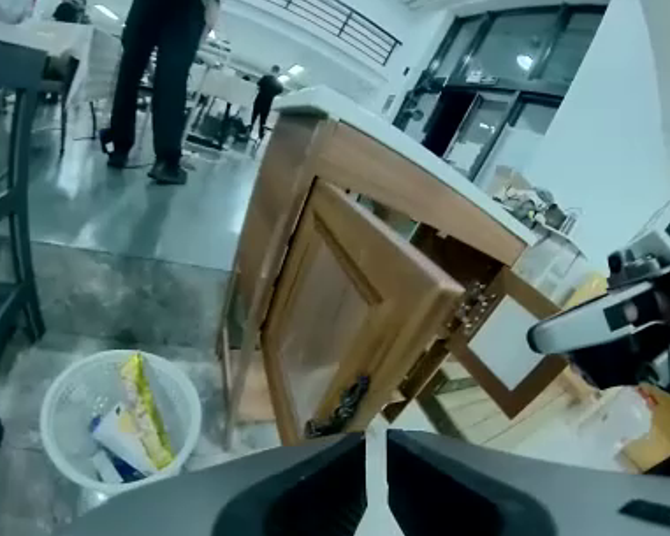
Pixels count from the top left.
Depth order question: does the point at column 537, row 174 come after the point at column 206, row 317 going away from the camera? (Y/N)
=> Y
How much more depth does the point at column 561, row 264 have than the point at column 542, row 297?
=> The point at column 561, row 264 is farther from the camera than the point at column 542, row 297 by 127.6 centimeters.
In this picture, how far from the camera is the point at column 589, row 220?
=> The distance from the camera to the point at column 589, row 220 is 189.5 centimeters.
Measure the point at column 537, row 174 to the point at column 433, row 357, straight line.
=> Measured point to point, the point at column 537, row 174 and the point at column 433, row 357 are 289.3 centimeters apart.
